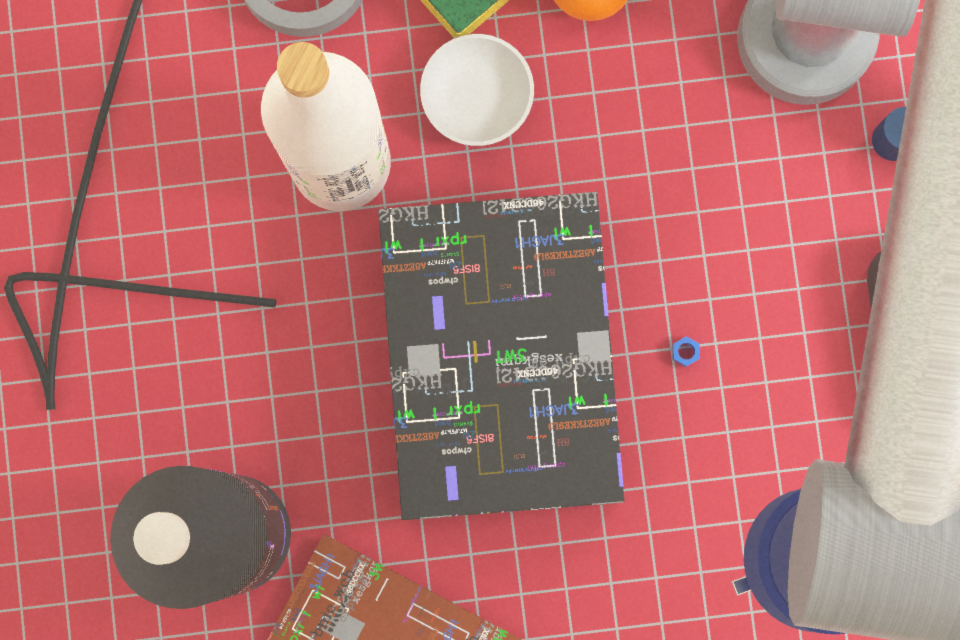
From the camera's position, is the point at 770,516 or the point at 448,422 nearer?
the point at 770,516

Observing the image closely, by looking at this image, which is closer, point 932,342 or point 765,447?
point 932,342

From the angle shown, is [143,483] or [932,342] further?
[143,483]

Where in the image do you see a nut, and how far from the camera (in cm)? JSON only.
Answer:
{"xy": [692, 345], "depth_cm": 140.4}

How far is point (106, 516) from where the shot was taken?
1.40 m

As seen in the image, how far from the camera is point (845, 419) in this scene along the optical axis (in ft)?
4.62

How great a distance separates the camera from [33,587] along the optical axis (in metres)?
1.40

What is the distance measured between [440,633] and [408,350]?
21.1 cm

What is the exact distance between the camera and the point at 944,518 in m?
0.86

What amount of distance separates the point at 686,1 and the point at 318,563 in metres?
0.51

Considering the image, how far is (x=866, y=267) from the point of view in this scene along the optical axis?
4.654 feet

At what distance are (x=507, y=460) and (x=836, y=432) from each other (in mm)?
255

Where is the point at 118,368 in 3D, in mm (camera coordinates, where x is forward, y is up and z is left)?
(1412, -36, 270)

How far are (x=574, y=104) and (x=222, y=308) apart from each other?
0.31m

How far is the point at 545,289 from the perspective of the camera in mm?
1351

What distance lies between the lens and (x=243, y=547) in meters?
1.16

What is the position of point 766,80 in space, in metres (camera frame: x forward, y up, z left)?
(1.403, 0.178, -0.212)

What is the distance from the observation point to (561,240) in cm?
135.5
